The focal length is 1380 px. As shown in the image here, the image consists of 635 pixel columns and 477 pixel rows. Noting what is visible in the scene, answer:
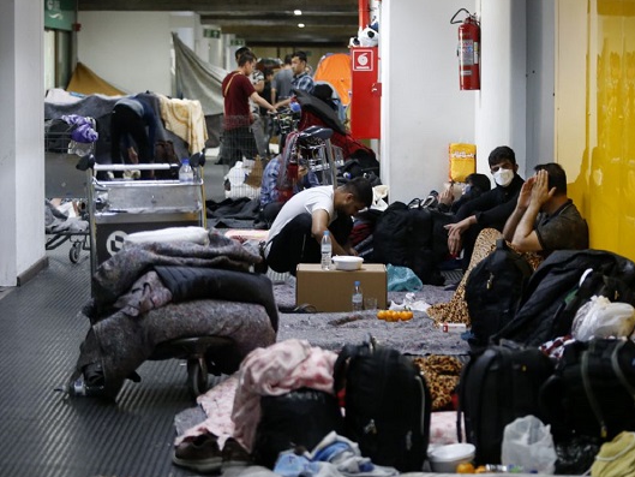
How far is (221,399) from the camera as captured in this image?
6.51 meters

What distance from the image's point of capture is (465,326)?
828 centimetres

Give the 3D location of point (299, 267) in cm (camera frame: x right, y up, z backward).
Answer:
(-12, -19, -898)

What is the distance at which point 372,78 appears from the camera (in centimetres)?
1679

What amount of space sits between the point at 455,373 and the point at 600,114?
74.6 inches

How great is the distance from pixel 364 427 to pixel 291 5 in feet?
79.8

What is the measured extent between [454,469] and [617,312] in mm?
1339

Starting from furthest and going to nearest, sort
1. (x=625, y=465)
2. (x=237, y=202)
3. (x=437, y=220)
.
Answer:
(x=237, y=202), (x=437, y=220), (x=625, y=465)

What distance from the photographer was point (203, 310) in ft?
21.5

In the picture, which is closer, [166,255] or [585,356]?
[585,356]

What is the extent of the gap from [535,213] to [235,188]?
8930 millimetres

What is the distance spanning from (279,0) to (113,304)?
877 inches

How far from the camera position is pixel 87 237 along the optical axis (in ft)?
40.5

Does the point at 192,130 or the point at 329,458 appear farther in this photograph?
the point at 192,130

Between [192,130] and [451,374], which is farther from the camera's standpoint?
[192,130]

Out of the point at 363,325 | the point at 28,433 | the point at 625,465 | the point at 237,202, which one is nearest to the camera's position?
the point at 625,465

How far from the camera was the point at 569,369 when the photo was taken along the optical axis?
5279mm

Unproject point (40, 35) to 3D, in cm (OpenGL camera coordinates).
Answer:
(-219, 160, -1095)

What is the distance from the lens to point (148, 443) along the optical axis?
5920mm

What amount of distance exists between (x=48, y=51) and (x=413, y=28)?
13.0 meters

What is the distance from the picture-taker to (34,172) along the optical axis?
426 inches

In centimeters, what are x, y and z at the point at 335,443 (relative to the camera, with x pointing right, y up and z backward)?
(7, -79, -530)

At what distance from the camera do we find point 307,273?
8.86m
